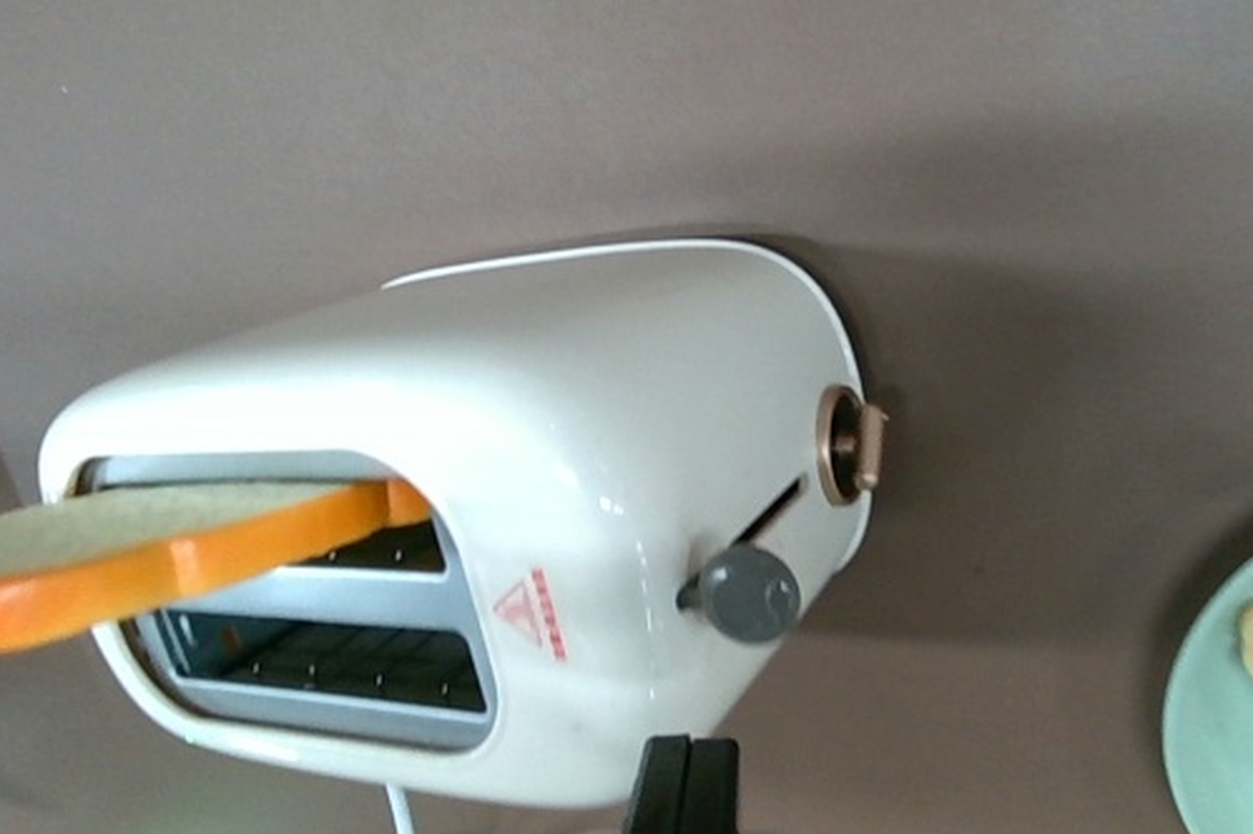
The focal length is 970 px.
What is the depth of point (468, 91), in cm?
37.4
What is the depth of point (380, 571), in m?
0.254
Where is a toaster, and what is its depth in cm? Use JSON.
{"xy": [636, 430], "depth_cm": 22.6}
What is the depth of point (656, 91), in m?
0.344
